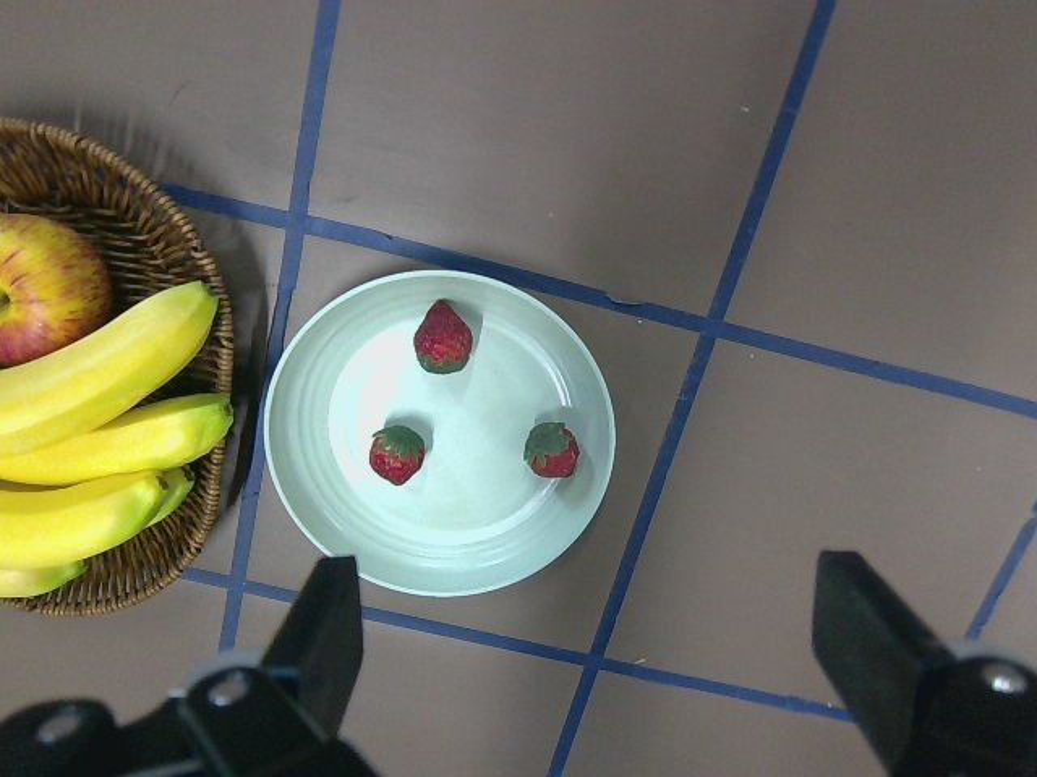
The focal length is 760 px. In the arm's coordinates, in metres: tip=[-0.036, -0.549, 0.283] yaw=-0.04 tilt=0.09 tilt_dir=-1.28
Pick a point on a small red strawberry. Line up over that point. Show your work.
Small red strawberry: at (444, 335)
Where the gripper would land: (549, 321)
Offset right in the image ≈ -0.056 m
Offset up in the image ≈ -0.005 m
Image right, in the arm's axes = (cos(yaw), sin(yaw)) = (cos(-0.04), sin(-0.04)) = (0.999, -0.040)
Image up, in the arm's axes = (-sin(yaw), cos(yaw)) = (0.040, 0.999)
Move = offset right × image right + offset up × image up = -0.056 × (0.999, -0.040) + (-0.005) × (0.040, 0.999) = (-0.056, -0.003) m
Target = tip + move = (-0.036, -0.549) + (-0.056, -0.003) = (-0.092, -0.552) m
Length of the move = √((-0.056)² + (-0.003)²) = 0.056 m
Lined up already (within 0.02 m)? 0.056 ≥ 0.02, so no
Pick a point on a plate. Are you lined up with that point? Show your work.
Plate: at (473, 525)
Where the gripper would land: (549, 321)
Offset right in the image ≈ -0.047 m
Offset up in the image ≈ -0.130 m
Image right, in the arm's axes = (cos(yaw), sin(yaw)) = (cos(-0.04), sin(-0.04)) = (0.999, -0.040)
Image up, in the arm's axes = (-sin(yaw), cos(yaw)) = (0.040, 0.999)
Move = offset right × image right + offset up × image up = -0.047 × (0.999, -0.040) + (-0.130) × (0.040, 0.999) = (-0.052, -0.128) m
Target = tip + move = (-0.036, -0.549) + (-0.052, -0.128) = (-0.088, -0.677) m
Length of the move = √((-0.052)² + (-0.128)²) = 0.138 m
Lined up (within 0.02 m)? 0.138 ≥ 0.02, so no
